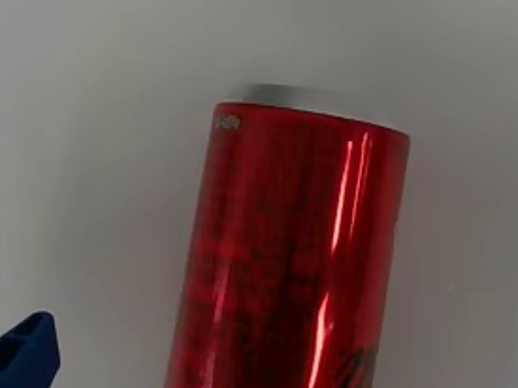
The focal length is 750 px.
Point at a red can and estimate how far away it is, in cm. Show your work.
Location: (279, 319)
Endpoints: (180, 302), (381, 334)
Apparent size = √((381 - 180)² + (334 - 302)²) = 204 px
Actual size ≈ 5.0 cm
Distance from the camera = focal length × actual size / apparent size = 750 × 5.0 / 204 = 18.4 cm
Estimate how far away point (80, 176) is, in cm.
22.3
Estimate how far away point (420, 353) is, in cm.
21.4
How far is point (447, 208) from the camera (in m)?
0.22
